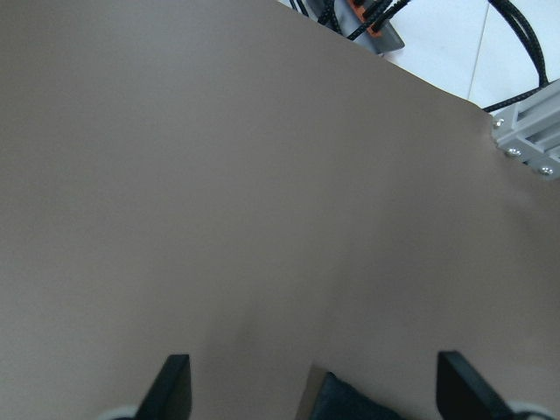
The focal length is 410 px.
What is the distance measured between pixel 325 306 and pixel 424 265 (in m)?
0.082

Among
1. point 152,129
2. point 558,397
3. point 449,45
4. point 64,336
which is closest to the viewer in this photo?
point 64,336

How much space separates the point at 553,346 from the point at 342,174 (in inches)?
7.82

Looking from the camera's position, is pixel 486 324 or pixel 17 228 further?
pixel 486 324

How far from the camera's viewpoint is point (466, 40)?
0.468 metres

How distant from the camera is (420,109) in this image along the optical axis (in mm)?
319

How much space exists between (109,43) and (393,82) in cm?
20.5

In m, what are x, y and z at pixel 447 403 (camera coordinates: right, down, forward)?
(0.053, 0.060, 0.128)

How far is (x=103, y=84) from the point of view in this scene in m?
0.251

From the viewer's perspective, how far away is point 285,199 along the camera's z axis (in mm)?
267

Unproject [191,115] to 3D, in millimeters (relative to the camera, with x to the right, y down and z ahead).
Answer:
(-58, -63, 263)

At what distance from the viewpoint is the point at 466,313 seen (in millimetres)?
281

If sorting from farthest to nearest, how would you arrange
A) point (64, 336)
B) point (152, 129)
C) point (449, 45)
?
point (449, 45), point (152, 129), point (64, 336)

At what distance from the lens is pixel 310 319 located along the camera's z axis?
0.805 ft

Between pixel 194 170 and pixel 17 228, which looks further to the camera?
pixel 194 170

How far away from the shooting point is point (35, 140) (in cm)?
23.0

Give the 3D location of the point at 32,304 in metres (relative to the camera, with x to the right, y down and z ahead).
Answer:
(-0.125, 0.046, 0.204)

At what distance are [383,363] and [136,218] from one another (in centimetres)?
17.2

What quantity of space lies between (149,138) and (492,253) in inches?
10.12

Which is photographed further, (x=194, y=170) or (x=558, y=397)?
(x=558, y=397)

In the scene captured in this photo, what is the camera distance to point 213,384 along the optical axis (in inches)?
8.53

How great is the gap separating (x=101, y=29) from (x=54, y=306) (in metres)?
0.173

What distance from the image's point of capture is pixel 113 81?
0.253 meters
